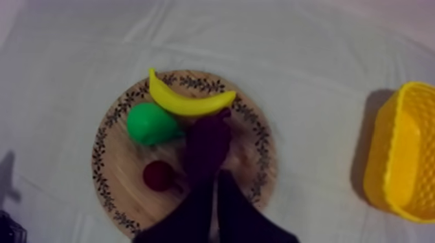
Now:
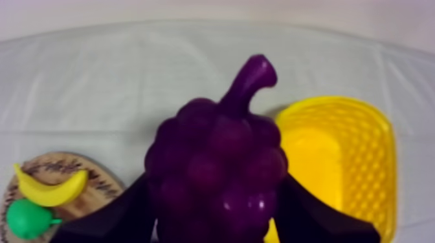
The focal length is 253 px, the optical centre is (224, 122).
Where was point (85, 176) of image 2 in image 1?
[234, 96]
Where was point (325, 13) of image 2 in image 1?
[425, 32]
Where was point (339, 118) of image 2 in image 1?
[427, 108]
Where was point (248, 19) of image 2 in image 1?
[371, 19]
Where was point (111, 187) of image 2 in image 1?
[251, 112]
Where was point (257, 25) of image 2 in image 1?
[377, 26]
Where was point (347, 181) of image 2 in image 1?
[422, 161]
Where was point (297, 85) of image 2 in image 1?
[399, 78]
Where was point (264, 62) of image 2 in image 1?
moved
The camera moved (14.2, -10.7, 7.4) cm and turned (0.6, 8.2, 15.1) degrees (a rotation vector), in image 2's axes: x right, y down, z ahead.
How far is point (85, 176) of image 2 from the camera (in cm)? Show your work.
In image 1: (234, 96)
Lens distortion: too large to triangulate
Depth ~ 30.3 cm
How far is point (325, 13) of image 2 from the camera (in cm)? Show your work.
In image 1: (425, 32)
Lens distortion: too large to triangulate
Depth ~ 39.1 cm
